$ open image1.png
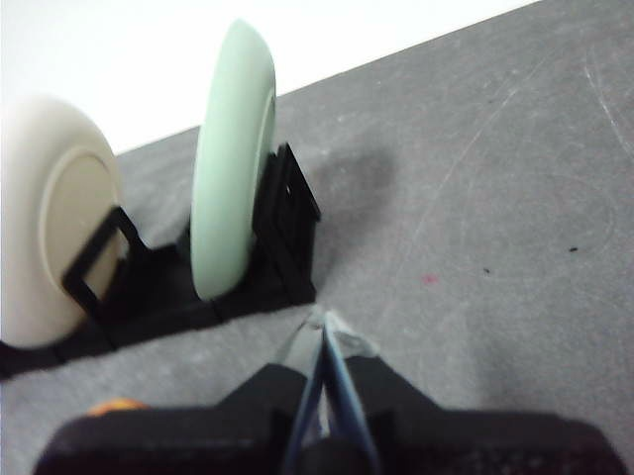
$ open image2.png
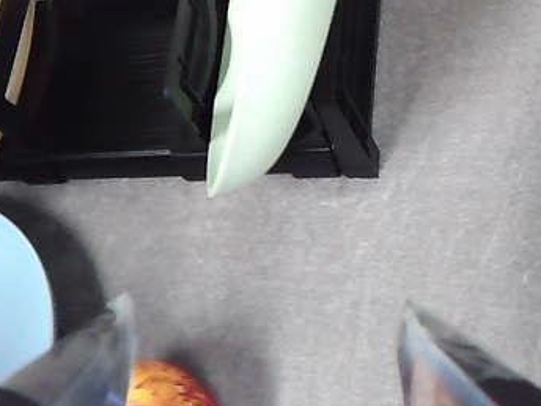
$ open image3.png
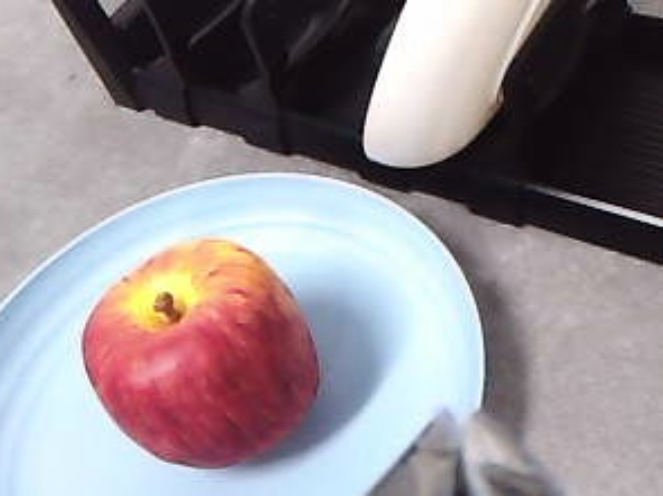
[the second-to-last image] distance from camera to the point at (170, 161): 0.354 m.
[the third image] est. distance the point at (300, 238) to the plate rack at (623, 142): 0.137 m.
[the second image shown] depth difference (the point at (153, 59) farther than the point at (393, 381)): 0.097 m.
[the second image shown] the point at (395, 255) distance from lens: 0.318 m.
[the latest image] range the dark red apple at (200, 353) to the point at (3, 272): 0.173 m.
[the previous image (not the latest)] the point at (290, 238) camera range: 0.338 m.
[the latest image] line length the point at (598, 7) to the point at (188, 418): 0.237 m.
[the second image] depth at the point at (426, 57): 0.344 m.
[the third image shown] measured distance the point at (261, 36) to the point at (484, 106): 0.120 m.
